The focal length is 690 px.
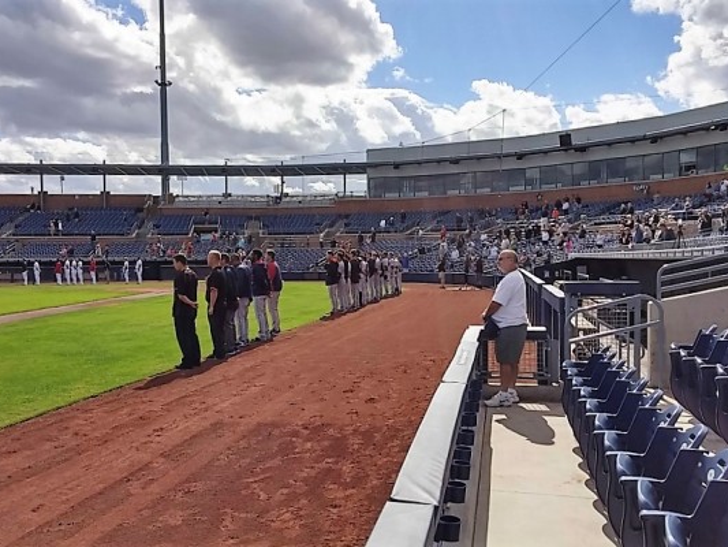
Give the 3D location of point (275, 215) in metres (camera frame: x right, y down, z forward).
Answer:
(-7.95, -5.20, 61.70)

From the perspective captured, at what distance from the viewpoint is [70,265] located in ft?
143

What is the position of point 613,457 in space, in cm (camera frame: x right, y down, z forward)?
(142, 104, 394)

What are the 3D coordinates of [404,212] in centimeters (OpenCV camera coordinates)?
(341, -506, 5748)

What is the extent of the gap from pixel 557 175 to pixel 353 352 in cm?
4389

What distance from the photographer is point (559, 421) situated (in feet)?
24.2

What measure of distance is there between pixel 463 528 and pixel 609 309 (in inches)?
241

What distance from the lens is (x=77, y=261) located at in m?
43.2

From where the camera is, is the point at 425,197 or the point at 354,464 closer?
the point at 354,464

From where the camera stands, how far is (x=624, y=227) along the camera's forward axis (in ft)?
102

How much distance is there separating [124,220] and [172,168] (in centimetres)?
662

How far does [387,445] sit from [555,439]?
5.33 ft

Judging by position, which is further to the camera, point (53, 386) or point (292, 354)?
point (292, 354)

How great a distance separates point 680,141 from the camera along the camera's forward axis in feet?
146

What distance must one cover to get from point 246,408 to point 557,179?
48.2 m

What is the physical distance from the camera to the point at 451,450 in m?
3.46

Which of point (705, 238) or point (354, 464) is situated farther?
point (705, 238)

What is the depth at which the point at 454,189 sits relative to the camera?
192ft

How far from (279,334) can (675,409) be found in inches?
458

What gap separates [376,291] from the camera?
82.2ft

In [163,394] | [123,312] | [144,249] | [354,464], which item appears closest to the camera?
[354,464]

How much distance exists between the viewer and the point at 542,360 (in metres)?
8.97

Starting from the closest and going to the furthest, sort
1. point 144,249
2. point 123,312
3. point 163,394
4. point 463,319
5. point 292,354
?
point 163,394 → point 292,354 → point 463,319 → point 123,312 → point 144,249
